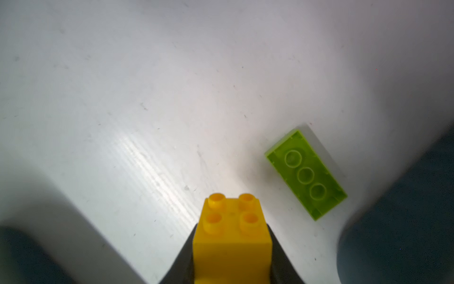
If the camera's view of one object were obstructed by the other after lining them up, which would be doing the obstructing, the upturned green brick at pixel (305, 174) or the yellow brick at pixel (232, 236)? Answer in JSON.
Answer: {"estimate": "the yellow brick"}
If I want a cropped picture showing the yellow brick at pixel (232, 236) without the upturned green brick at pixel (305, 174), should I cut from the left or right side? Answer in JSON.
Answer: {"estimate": "right"}
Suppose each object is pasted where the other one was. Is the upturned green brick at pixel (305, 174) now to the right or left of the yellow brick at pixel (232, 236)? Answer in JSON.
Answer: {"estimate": "left"}
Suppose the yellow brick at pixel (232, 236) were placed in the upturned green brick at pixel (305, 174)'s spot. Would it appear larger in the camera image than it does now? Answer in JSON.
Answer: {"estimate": "no"}
